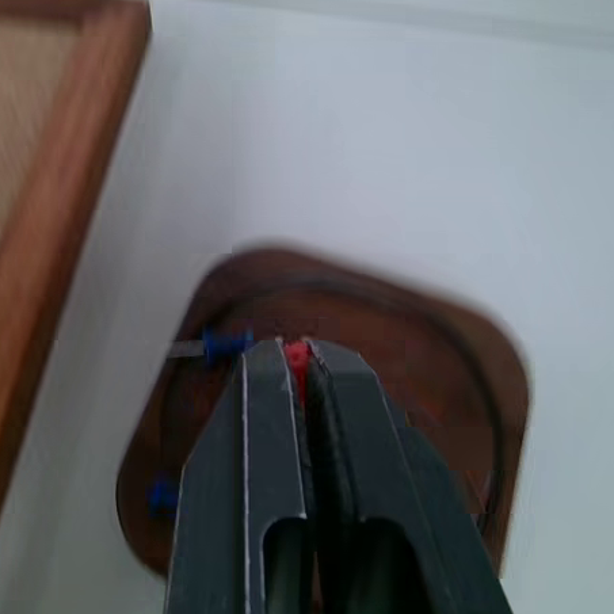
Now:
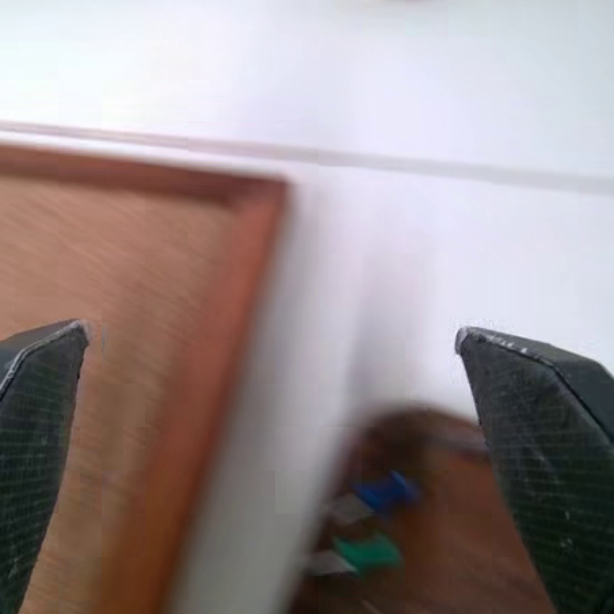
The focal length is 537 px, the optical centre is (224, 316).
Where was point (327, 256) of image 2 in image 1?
[190, 91]
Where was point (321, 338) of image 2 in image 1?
[180, 177]
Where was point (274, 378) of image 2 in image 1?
[125, 220]
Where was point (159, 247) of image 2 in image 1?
out of view
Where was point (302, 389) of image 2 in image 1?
[156, 231]
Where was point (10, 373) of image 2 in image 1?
on the gripper
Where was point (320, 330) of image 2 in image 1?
[179, 168]
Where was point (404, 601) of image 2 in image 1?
hidden
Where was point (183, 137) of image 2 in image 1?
out of view
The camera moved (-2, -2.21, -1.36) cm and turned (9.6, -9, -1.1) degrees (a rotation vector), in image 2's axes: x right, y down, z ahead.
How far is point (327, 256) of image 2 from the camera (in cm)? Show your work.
Same point in image 1: (190, 91)
Lens distortion: small
Corrected for the turn = (190, 91) rotated by (-9.6, 9, 1.1) degrees = (278, 191)
Parallax in y = 191 - 256 = -65 px
Pixels from centre = 191 - 316 = -125 px
Depth = (focal length * move down - pixels from centre * move ahead) / parallax = (537 * (-2.21) - (-125) * (-1.36)) / (-65) = (-1186.77 - 170) / (-65) = -1356.77 / (-65) = 20.9 cm
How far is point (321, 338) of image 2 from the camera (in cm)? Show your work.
Same point in image 1: (180, 177)
Lens distortion: small
Corrected for the turn = (180, 177) rotated by (-9.6, 9, 1.1) degrees = (267, 270)
Parallax in y = 270 - 338 = -68 px
Pixels from centre = 270 - 316 = -46 px
Depth = (focal length * move down - pixels from centre * move ahead) / parallax = (537 * (-2.21) - (-46) * (-1.36)) / (-68) = (-1186.77 - 62.56) / (-68) = -1249.33 / (-68) = 18.4 cm
